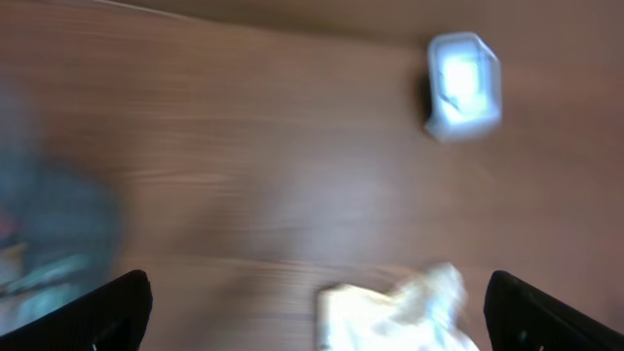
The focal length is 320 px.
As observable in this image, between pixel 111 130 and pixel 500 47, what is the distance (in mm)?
668

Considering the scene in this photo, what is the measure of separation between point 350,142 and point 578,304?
44.3 centimetres

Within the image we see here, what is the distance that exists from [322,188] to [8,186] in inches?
17.16

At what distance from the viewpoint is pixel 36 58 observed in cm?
47.1

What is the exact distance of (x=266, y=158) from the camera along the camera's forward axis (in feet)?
1.585

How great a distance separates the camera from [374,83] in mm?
528

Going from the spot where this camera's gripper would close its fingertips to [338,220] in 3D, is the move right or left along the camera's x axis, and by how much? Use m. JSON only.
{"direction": "right", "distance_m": 0.038}

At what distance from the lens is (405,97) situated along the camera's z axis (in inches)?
20.85

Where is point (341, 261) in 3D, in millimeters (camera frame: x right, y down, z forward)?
(41, 126, 467)

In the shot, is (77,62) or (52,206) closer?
(52,206)

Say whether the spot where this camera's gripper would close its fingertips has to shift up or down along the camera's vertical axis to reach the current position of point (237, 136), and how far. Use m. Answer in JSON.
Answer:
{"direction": "up", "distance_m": 0.093}

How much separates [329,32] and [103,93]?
1.205 feet

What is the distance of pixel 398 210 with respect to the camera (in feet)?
1.612

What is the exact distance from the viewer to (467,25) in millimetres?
571

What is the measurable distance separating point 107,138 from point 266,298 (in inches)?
12.92

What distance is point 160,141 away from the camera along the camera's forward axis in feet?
1.539

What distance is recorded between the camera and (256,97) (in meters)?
0.500

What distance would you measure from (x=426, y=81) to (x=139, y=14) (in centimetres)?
48.2

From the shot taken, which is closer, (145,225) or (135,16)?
(145,225)

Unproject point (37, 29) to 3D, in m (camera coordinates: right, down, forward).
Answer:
(-0.422, -0.223, 0.480)

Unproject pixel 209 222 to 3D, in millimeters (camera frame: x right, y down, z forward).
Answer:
(-151, 67, 455)

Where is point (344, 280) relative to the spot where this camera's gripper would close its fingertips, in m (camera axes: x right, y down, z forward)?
(0.046, 0.119, 0.367)

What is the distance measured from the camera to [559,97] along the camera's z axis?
0.567 m

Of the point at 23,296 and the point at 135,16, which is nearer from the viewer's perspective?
the point at 23,296

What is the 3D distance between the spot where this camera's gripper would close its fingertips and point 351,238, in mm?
388
